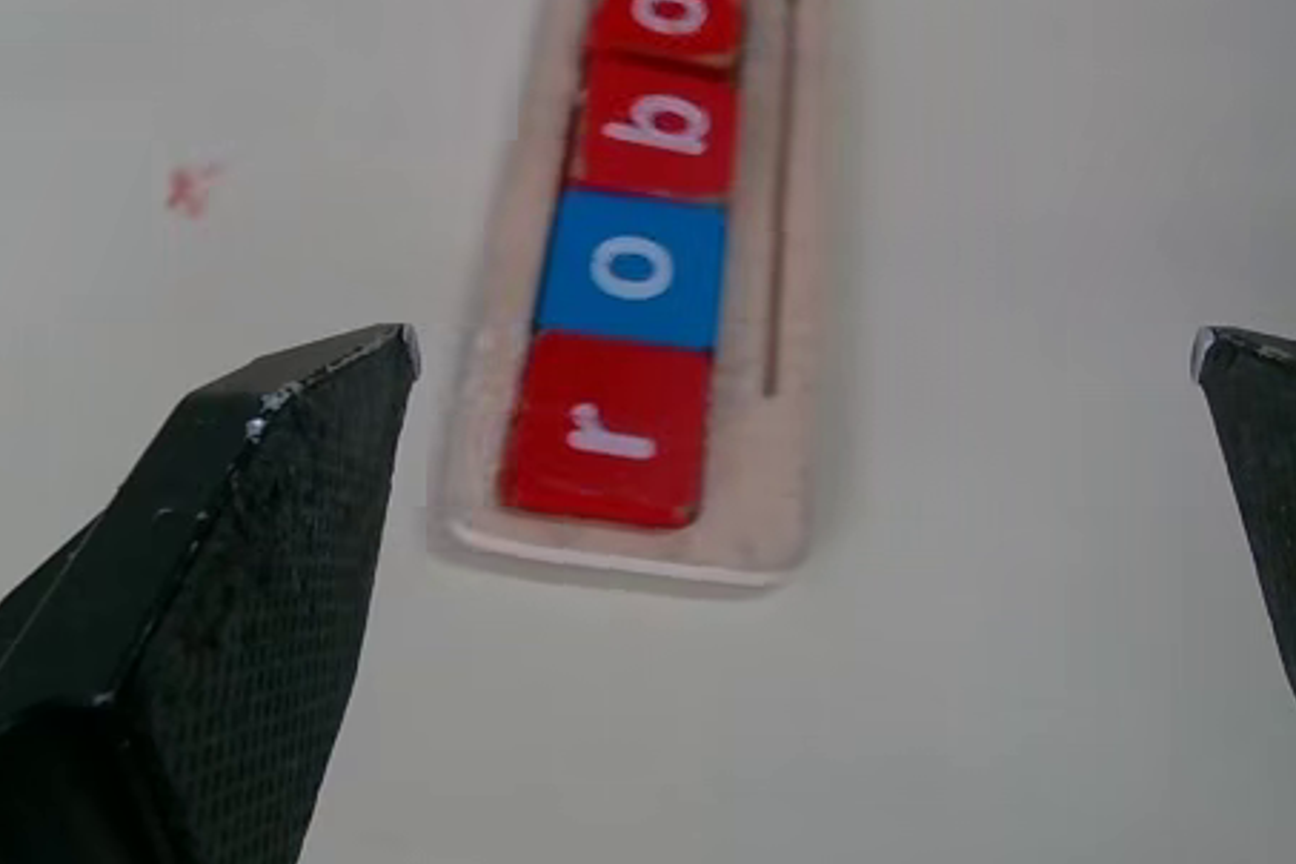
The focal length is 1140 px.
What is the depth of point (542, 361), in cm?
19.2
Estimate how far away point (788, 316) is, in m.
0.207
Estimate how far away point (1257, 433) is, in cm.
9.2
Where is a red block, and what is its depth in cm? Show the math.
Pixel: (607, 427)
Endpoints: (514, 418), (704, 443)
Span in the image = √((704 - 514)² + (443 - 418)²) = 192 px
Actual span ≈ 3.1 cm
Depth = focal length × actual span / span in the image = 1140 × 3.1 / 192 = 18.4 cm
